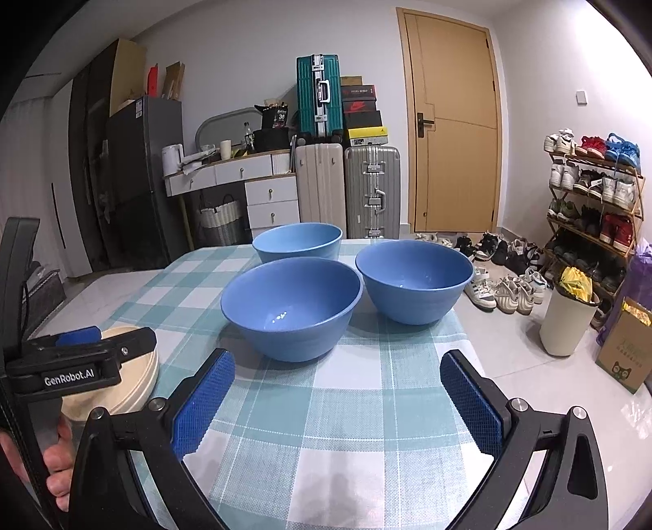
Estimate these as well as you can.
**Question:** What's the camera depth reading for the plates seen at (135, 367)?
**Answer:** 24.9 cm or so.

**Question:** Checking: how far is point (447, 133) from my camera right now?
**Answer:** It's about 169.2 cm away.

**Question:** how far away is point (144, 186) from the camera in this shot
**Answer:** Estimated at 134.6 cm.

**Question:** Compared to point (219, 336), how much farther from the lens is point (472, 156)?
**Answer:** About 143.1 cm.

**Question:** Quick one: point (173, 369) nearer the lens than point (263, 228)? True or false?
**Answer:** true

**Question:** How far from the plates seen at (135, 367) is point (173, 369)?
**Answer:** approx 6.3 cm

